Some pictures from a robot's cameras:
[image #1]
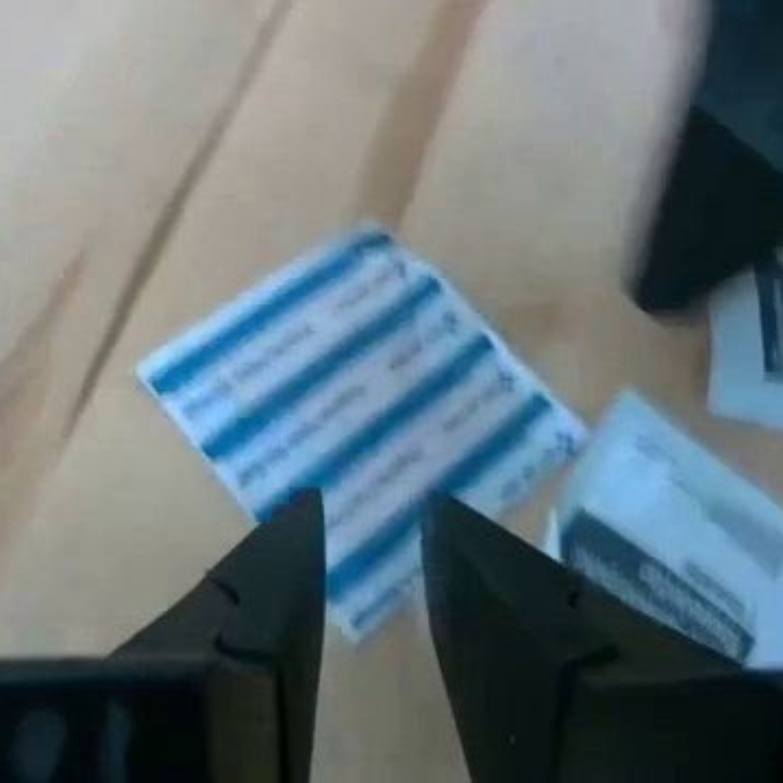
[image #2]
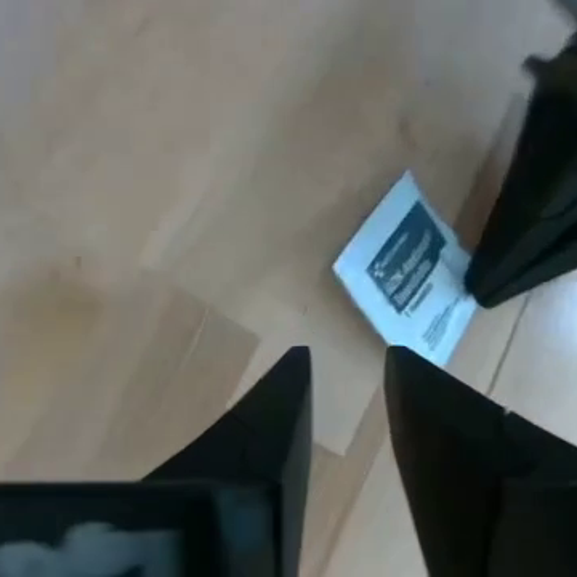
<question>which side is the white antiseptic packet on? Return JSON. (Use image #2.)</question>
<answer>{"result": "right"}</answer>
